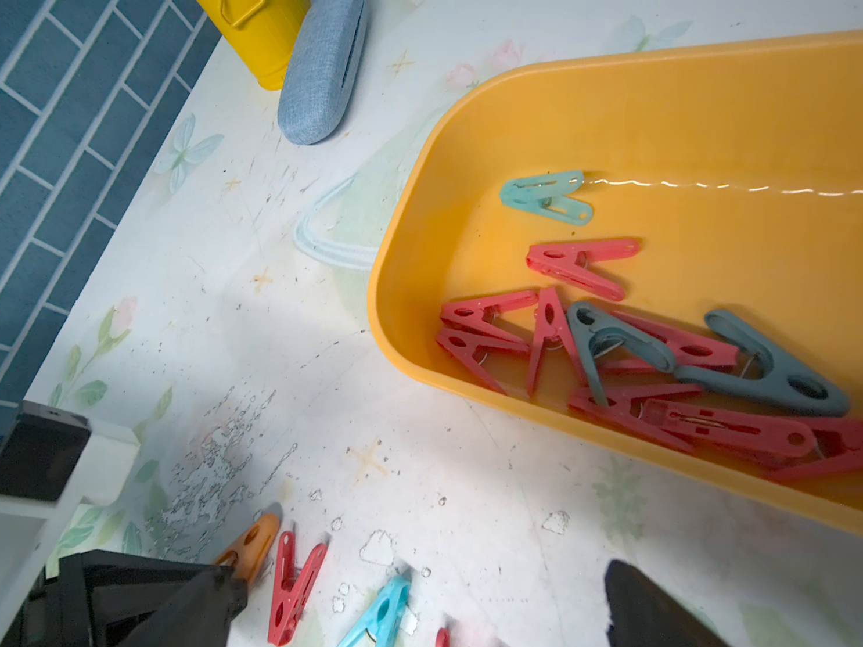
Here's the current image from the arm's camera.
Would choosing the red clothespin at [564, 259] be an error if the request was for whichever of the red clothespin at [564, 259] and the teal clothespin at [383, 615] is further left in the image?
Yes
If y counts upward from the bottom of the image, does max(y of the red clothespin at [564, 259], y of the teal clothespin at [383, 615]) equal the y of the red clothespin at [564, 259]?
Yes
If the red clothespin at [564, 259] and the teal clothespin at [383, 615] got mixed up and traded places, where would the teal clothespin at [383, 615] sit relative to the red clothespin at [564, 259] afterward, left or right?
Right
